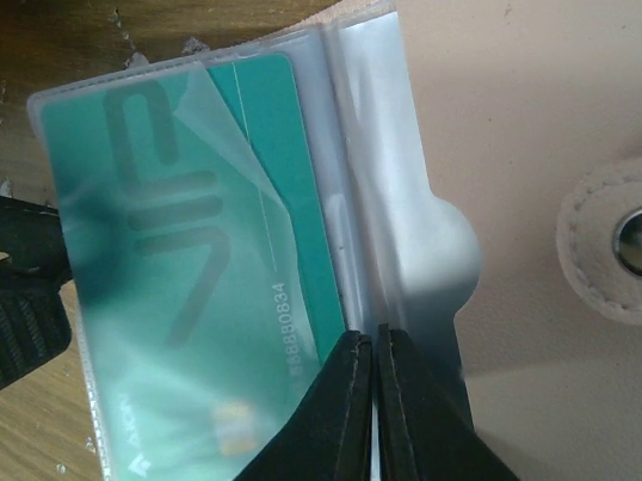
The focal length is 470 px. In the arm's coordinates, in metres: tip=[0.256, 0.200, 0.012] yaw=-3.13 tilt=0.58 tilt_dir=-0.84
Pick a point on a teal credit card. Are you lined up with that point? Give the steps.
Teal credit card: at (190, 211)
Going straight down, the gripper lands at: (376, 356)
Offset right in the picture ~ -0.040 m
Offset up in the picture ~ 0.029 m
Picture right, in the arm's axes = (cos(yaw), sin(yaw)) = (cos(-3.13), sin(-3.13)) = (-1.000, -0.012)
Picture up, in the arm's axes = (-sin(yaw), cos(yaw)) = (0.012, -1.000)
Move = offset right * picture right + offset up * picture up = -0.040 * (-1.000, -0.012) + 0.029 * (0.012, -1.000) = (0.040, -0.029) m
Goal = tip + move = (0.256, 0.200) + (0.040, -0.029) = (0.296, 0.171) m
Distance to move = sqrt(0.040**2 + (-0.029)**2) = 0.049 m
Lined up (within 0.02 m)? 0.049 >= 0.02, so no
